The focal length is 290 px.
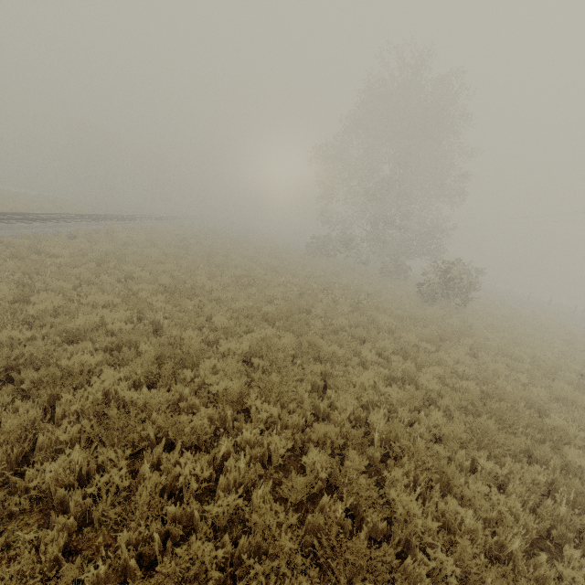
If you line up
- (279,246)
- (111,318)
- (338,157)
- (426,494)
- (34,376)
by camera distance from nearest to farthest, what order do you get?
(426,494), (34,376), (111,318), (338,157), (279,246)

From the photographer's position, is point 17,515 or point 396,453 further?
point 396,453

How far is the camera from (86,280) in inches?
384

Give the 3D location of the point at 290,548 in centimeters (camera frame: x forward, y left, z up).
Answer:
(302, 2, -265)

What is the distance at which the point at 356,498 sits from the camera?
383cm

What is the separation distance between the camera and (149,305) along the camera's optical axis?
8.60 meters

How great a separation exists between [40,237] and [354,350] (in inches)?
589

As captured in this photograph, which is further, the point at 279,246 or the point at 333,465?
the point at 279,246

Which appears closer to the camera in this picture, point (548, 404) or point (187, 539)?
point (187, 539)

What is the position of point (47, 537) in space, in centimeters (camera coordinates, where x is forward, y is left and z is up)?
(284, 238, -237)

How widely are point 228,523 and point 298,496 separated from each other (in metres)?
0.89

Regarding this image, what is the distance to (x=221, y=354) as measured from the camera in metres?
7.32

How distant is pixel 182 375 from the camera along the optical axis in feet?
18.6

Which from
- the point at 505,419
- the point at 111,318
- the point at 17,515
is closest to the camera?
the point at 17,515

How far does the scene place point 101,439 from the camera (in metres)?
4.26

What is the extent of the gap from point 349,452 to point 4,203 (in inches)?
1259

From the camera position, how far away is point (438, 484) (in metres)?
4.28

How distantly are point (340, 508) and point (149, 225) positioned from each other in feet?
99.5

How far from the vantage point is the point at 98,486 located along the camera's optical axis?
3256 millimetres

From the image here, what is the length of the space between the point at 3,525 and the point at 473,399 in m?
8.05

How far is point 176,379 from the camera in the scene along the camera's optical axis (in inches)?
219
